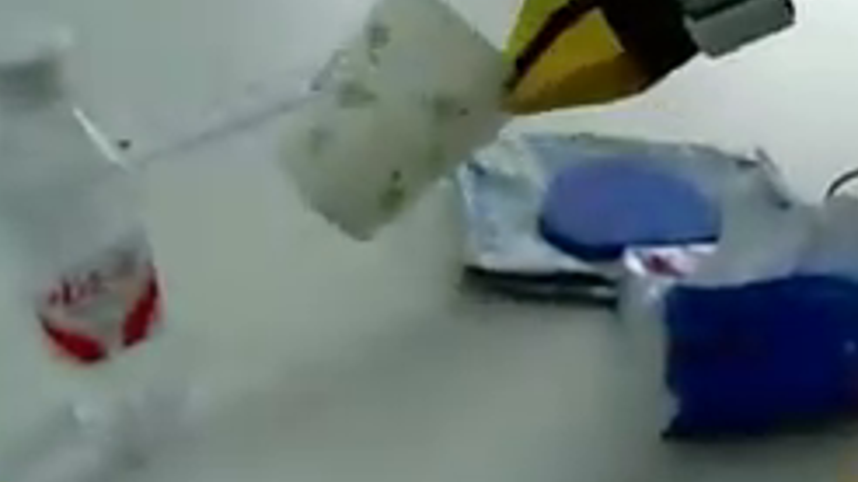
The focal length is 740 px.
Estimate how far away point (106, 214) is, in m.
0.221
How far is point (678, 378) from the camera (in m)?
0.301
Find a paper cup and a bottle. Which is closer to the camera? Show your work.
Paper cup: pixel (406, 103), depth ≈ 26.2 cm
Bottle: pixel (64, 190), depth ≈ 21.3 cm
Comparison: 21.3 < 26.2
Closer: bottle
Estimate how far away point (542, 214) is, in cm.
40.0
